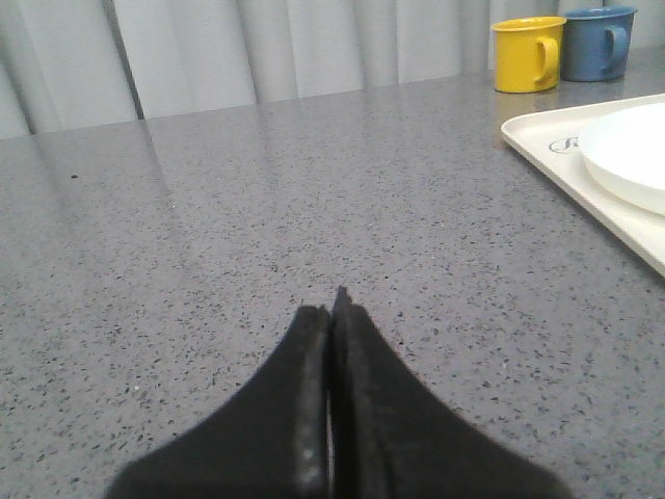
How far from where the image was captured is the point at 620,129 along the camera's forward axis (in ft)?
1.257

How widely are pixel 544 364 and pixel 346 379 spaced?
0.459 ft

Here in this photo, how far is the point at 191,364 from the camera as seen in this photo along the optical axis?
22.9 cm

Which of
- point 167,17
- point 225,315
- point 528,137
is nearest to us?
point 225,315

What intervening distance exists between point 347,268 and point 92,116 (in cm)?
54.4

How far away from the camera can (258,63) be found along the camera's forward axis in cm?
68.0

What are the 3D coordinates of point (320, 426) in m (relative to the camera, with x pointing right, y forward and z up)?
(-0.002, 0.073, -0.029)

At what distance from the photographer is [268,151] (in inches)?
19.63

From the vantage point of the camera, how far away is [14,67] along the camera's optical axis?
663 millimetres

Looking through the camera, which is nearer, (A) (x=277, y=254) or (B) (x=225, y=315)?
(B) (x=225, y=315)

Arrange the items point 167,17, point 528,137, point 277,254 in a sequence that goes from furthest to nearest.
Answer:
point 167,17 > point 528,137 > point 277,254

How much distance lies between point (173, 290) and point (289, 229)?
0.086 metres

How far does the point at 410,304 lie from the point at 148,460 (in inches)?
7.75

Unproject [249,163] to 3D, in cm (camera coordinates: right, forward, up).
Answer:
(-7.8, 47.3, 5.8)

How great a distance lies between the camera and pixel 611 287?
0.786ft

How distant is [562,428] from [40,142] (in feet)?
2.219

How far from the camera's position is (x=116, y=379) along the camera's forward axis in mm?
226

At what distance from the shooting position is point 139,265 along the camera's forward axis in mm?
319

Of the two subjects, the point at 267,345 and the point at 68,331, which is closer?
the point at 267,345

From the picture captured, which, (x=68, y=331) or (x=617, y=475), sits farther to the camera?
(x=68, y=331)

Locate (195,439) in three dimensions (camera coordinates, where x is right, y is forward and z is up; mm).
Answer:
(-18, 66, -27)

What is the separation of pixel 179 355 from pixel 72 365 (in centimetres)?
5.1

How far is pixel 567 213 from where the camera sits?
0.309 metres
